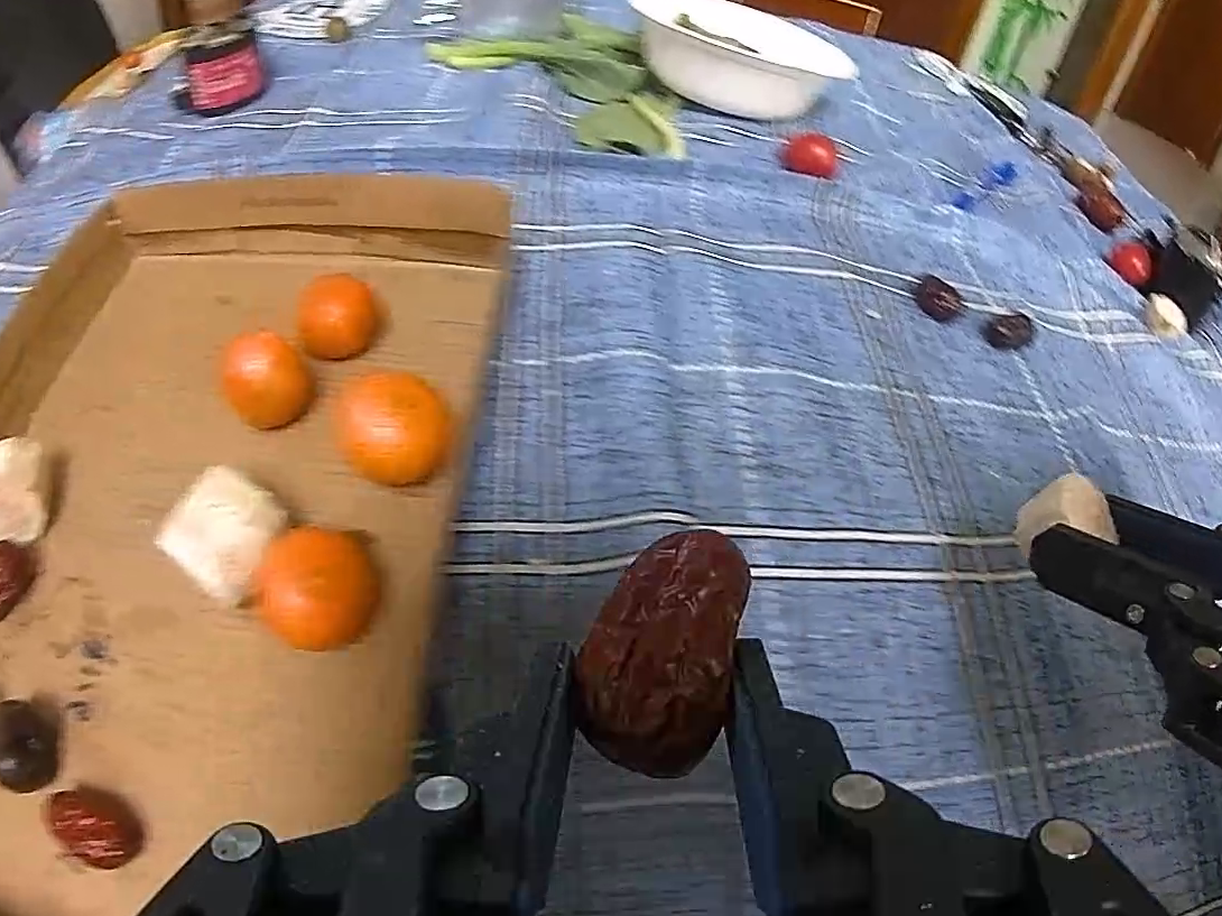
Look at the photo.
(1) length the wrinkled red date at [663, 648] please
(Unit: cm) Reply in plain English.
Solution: The object referred to as the wrinkled red date at [663, 648] is roughly 4.4 centimeters long.
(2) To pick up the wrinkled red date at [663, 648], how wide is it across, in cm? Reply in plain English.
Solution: The real-world width of the wrinkled red date at [663, 648] is close to 2.6 centimeters.
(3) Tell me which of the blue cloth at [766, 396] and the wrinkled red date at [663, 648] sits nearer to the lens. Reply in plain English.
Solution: Of the blue cloth at [766, 396] and the wrinkled red date at [663, 648], the one in front from the camera's view is the wrinkled red date.
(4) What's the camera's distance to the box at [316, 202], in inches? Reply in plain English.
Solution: In this image, the depth of the box at [316, 202] is roughly 9.8 inches.
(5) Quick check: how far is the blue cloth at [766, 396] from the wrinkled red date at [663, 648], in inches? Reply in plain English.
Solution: Measured point to point, the blue cloth at [766, 396] and the wrinkled red date at [663, 648] are 6.5 inches apart.
